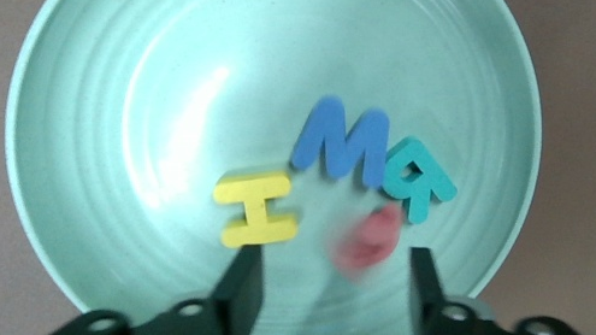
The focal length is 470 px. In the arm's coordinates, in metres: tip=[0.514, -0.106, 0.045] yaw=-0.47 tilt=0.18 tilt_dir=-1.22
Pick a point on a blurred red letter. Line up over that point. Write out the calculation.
Blurred red letter: pixel (370, 240)
Where the gripper would land: (328, 227)
Gap right in the image: about 0.018 m
Gap up in the image: about -0.007 m
Image right, in the arm's axes = (cos(yaw), sin(yaw)) = (cos(-0.47), sin(-0.47)) = (0.892, -0.453)
Image up, in the arm's axes = (-sin(yaw), cos(yaw)) = (0.453, 0.892)
Move = gap right * image right + gap up * image up = 0.018 * (0.892, -0.453) + (-0.007) * (0.453, 0.892) = (0.013, -0.014) m
Goal = tip + move = (0.514, -0.106) + (0.013, -0.014) = (0.527, -0.120) m
Distance to move = sqrt(0.013^2 + (-0.014)^2) = 0.019 m
Already lined up (within 0.02 m)? 0.019 < 0.02, so yes
